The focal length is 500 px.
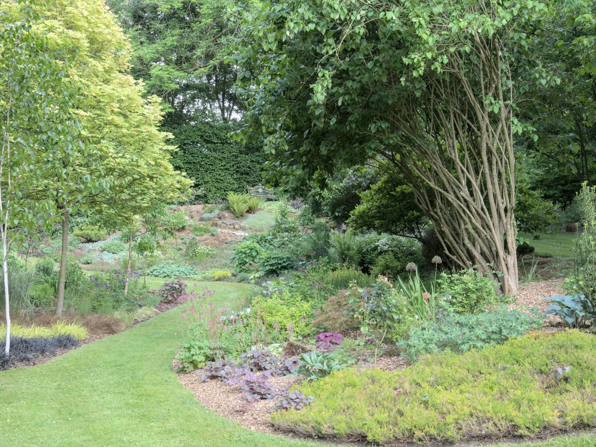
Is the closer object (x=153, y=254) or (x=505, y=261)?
(x=505, y=261)

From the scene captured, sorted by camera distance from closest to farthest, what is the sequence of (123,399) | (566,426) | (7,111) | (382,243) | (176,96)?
(566,426) < (123,399) < (7,111) < (382,243) < (176,96)

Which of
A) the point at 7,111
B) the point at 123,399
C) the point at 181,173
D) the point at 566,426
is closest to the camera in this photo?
the point at 566,426

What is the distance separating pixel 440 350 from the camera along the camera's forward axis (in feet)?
16.6

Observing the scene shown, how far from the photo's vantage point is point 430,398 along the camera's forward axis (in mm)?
3935

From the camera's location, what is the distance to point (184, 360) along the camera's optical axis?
586 centimetres

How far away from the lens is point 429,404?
3.89 meters

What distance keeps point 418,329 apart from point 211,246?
1330cm

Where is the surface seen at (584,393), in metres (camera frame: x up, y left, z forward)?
(-1.29, -2.17, 3.89)

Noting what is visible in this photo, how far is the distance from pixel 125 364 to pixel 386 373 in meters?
3.33

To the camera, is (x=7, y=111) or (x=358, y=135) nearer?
(x=7, y=111)

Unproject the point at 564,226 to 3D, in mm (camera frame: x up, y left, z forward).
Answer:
(-100, -10047, 19261)

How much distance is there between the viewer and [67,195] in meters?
6.46

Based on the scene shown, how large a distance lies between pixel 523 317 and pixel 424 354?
4.03ft

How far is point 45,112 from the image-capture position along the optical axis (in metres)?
6.03

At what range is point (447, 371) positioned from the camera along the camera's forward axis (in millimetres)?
4342

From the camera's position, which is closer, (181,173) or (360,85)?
(360,85)

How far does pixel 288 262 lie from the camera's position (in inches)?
489

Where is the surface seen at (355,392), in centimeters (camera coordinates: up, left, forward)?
(-141, -47, 419)

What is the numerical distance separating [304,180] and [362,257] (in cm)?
452

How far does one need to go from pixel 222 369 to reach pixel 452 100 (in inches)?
190

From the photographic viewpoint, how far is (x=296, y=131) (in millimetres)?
7629

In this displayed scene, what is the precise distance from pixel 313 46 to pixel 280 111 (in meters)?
1.24
